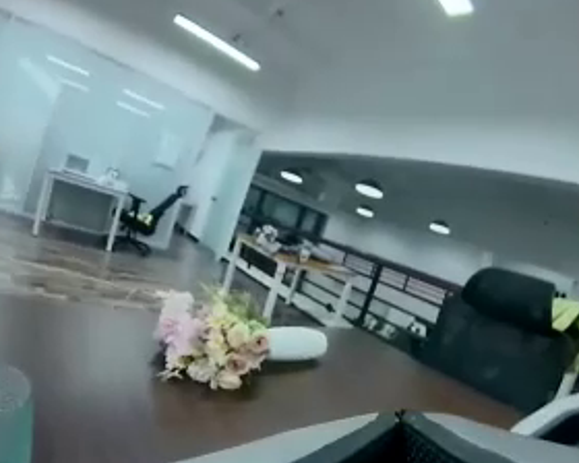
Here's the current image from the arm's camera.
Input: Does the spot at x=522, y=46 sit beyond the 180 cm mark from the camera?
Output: Yes.
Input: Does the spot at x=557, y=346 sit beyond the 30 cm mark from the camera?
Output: Yes.
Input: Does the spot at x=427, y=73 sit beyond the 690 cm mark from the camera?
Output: No.
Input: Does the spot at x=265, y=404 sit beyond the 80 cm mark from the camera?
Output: No.
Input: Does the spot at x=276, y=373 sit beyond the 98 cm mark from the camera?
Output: No.
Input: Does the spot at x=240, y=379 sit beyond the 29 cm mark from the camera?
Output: Yes.
